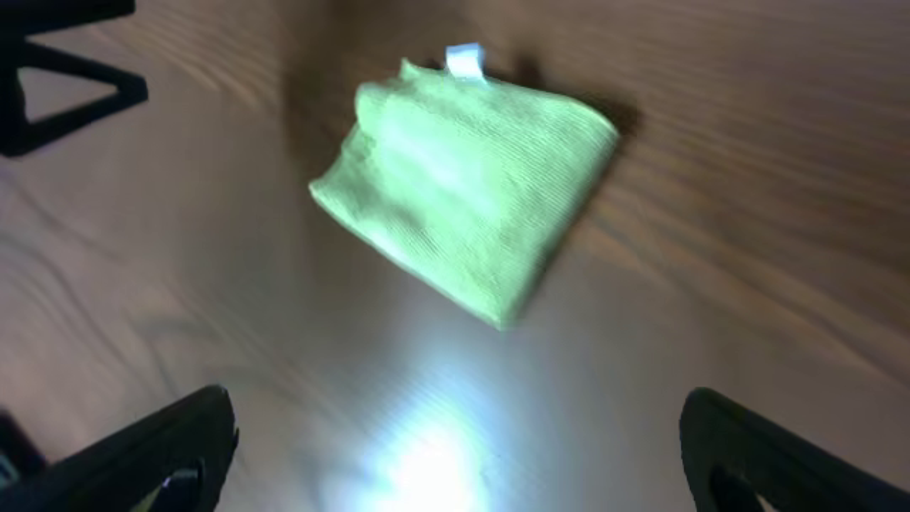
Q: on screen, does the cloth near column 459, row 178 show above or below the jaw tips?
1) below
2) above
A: 2
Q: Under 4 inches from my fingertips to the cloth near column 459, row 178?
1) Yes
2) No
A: 2
